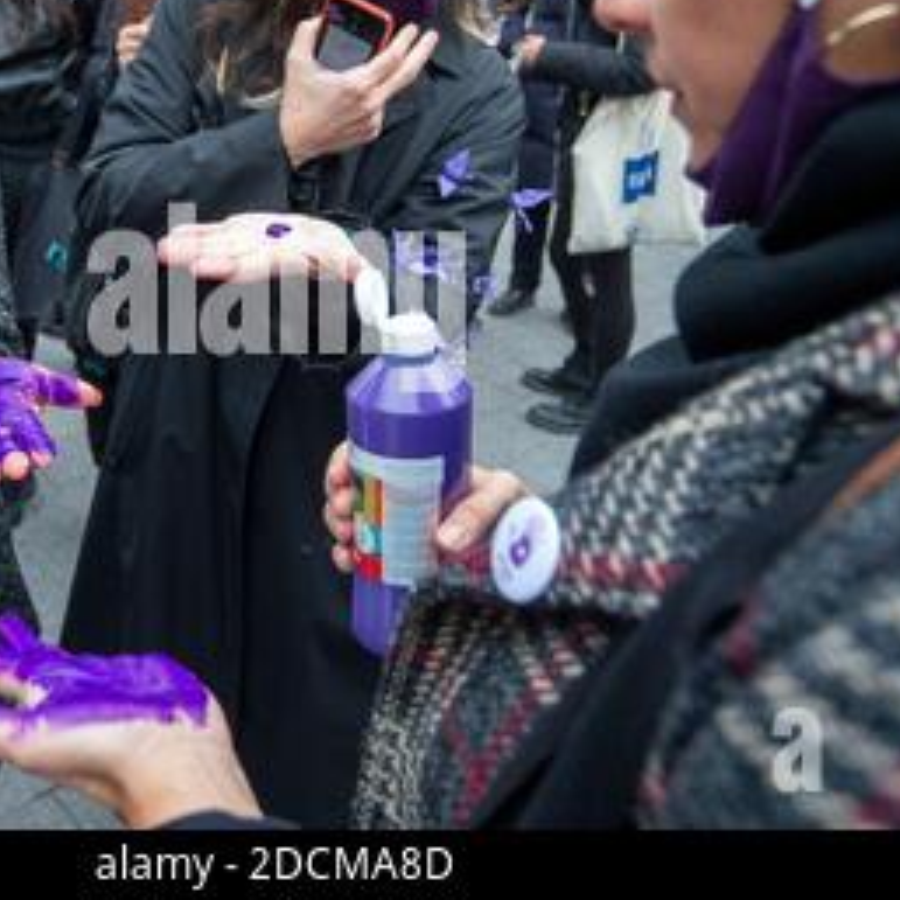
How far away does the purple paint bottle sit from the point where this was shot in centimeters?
87.3
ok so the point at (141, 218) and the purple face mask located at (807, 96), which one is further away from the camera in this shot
point at (141, 218)
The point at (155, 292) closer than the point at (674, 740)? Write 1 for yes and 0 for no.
0
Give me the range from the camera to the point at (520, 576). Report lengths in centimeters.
72.0
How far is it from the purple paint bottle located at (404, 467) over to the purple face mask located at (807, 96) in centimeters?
29.2
